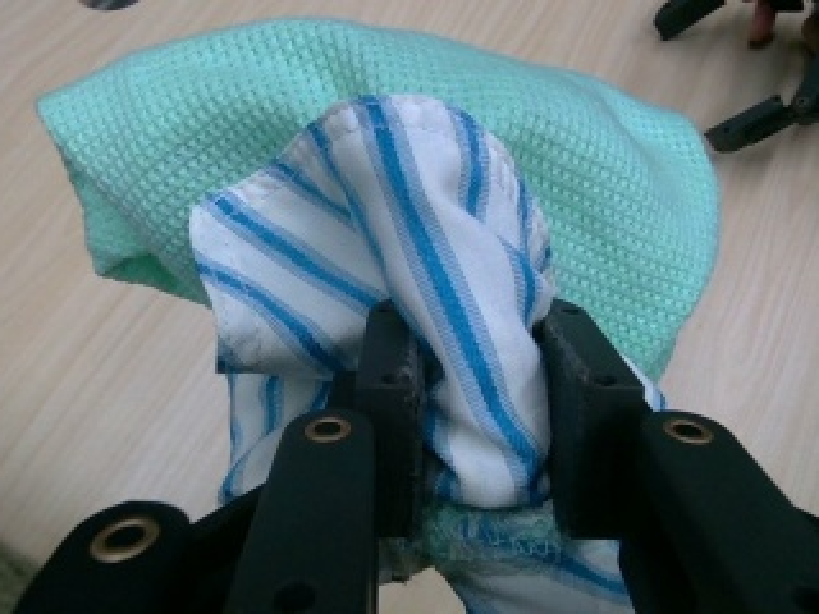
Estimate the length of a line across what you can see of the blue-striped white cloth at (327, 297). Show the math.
Actual size ≈ 5.9 cm
Edge pixels: (208, 293), (548, 305)
Apparent size = √((548 − 208)² + (305 − 293)²) = 340 px
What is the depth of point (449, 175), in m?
0.086
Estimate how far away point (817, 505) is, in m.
0.265
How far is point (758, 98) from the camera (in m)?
0.349
